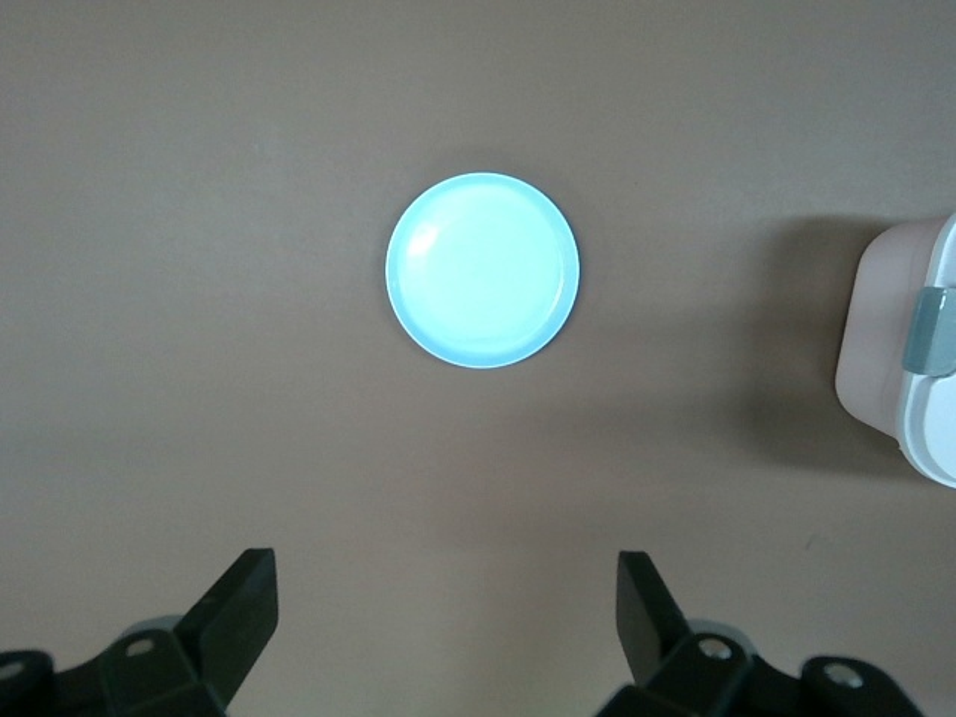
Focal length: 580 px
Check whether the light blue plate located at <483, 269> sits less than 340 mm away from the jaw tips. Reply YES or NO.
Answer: NO
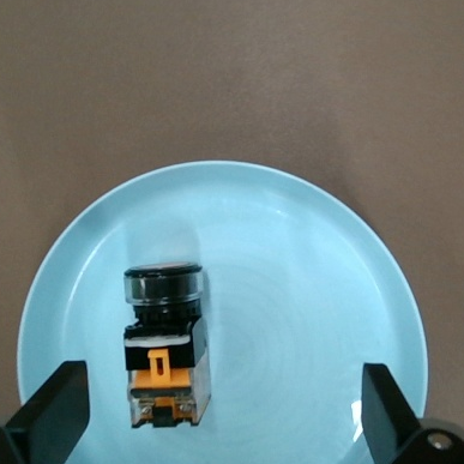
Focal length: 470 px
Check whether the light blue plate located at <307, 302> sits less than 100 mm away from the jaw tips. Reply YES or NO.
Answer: YES
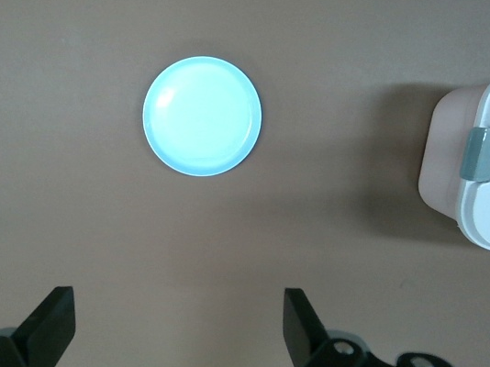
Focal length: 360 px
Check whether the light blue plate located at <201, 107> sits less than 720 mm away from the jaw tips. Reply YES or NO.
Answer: YES
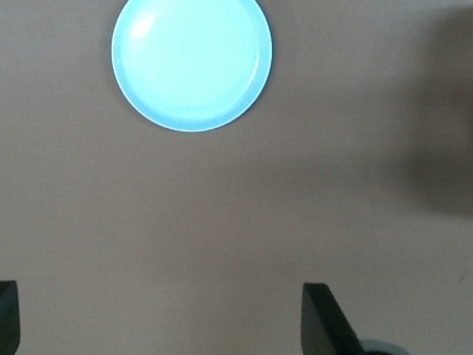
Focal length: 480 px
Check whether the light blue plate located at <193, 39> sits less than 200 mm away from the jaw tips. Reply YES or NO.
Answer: NO
